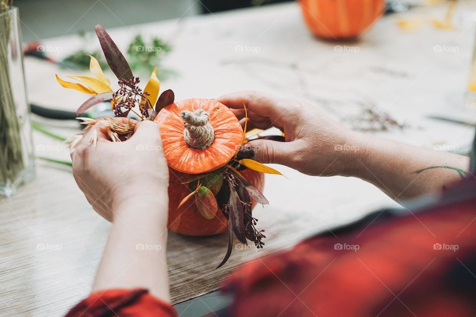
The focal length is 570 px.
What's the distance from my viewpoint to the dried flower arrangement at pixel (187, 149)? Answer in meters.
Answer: Roughly 0.510 meters.
